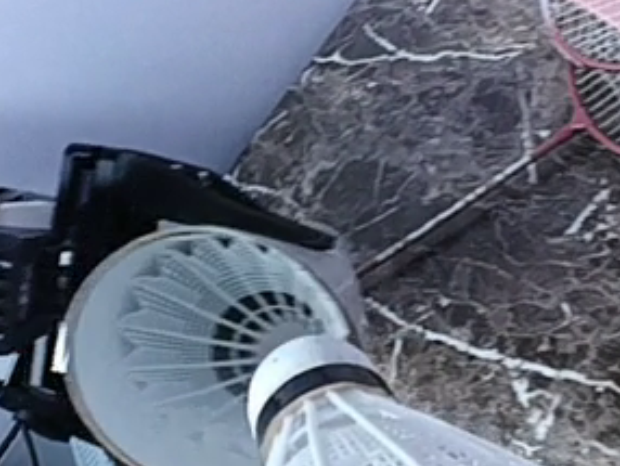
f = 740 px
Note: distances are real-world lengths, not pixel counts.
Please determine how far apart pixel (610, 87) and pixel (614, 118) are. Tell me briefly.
The estimated distance from pixel (614, 118) to pixel (610, 87) is 1.1 in.

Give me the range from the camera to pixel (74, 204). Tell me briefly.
The camera is separated from pixel (74, 204) by 10.7 in.

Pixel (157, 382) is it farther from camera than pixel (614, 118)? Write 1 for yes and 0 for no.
0

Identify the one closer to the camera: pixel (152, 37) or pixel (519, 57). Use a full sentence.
Of pixel (152, 37) and pixel (519, 57), the shallower in depth is pixel (519, 57).

